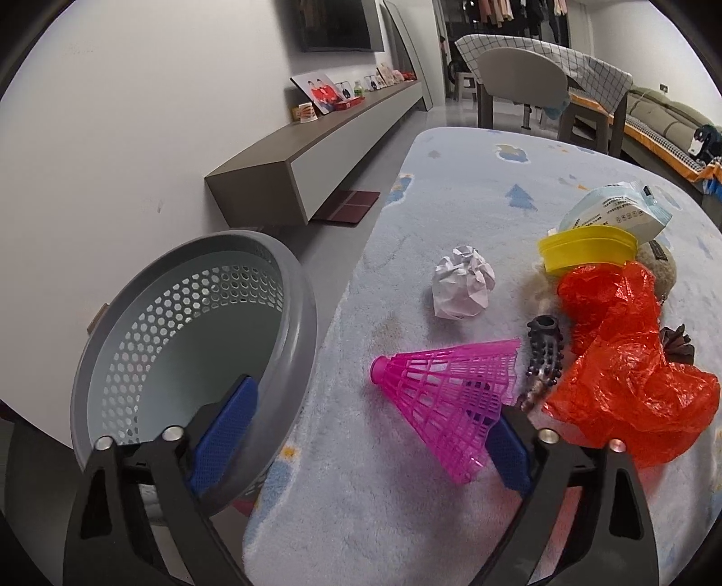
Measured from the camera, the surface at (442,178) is 29 centimeters away.
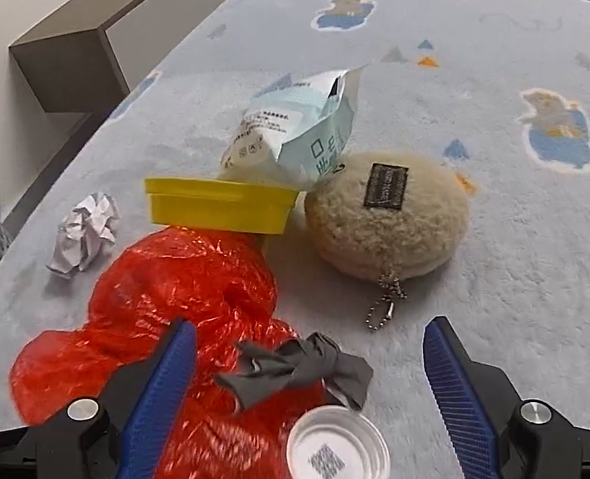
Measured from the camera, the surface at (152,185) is 17 centimeters away.
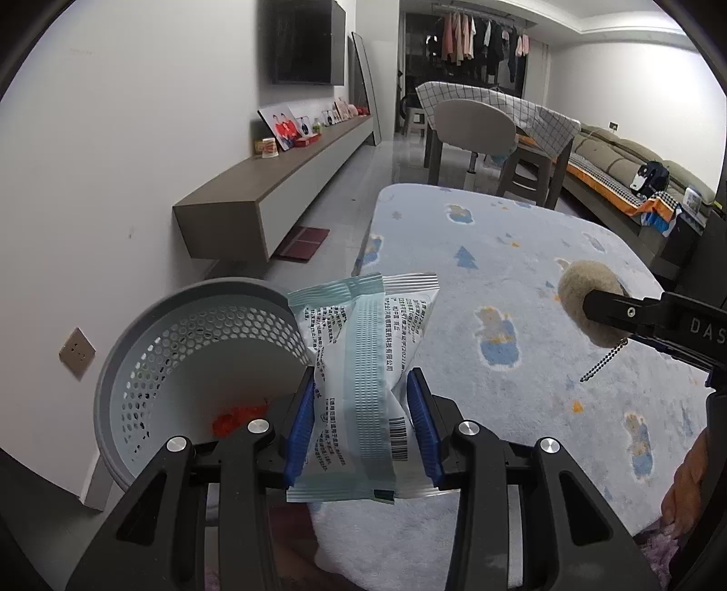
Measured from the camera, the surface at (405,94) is 351 centimeters away.
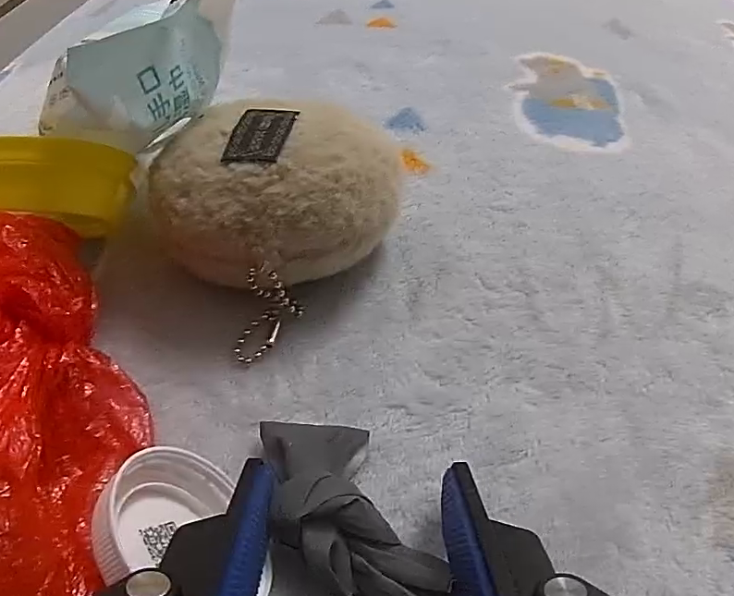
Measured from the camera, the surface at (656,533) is 12 centimeters away.
